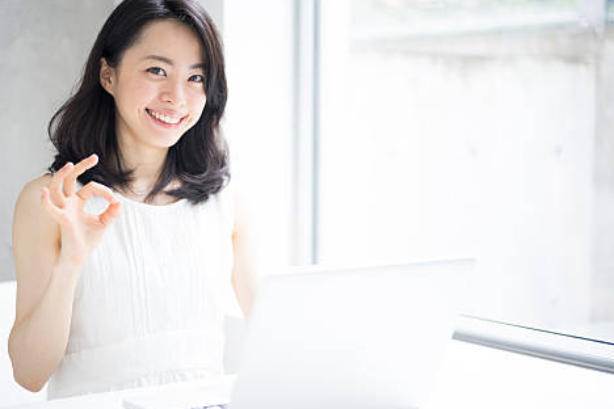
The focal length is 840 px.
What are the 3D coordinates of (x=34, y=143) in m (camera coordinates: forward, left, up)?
(2.44, 0.79, 0.18)

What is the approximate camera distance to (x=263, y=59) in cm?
237

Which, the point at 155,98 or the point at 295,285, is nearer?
the point at 295,285

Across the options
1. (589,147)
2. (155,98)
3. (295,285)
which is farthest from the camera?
(589,147)

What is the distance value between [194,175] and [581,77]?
38.3 inches

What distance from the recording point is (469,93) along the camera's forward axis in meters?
2.43

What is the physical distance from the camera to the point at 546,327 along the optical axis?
1903 mm

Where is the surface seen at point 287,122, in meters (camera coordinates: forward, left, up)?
(2.45, 0.06, 0.24)

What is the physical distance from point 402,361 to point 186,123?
0.78 m

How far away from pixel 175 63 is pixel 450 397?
0.84 m

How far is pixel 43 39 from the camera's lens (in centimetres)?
244

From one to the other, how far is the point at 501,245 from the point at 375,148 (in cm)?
56

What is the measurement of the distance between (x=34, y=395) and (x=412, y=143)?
4.56 ft

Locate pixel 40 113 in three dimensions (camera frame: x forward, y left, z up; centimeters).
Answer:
(245, 78, 27)

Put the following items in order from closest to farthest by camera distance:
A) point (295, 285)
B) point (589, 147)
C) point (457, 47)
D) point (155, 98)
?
point (295, 285) < point (155, 98) < point (589, 147) < point (457, 47)

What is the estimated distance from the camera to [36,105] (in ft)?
7.99

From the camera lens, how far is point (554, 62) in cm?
215

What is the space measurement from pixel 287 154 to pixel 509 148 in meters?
0.62

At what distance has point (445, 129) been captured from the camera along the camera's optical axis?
8.20ft

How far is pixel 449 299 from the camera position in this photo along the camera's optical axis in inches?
44.6

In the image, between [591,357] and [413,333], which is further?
[591,357]

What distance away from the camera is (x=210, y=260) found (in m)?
1.75

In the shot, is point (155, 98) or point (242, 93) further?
point (242, 93)
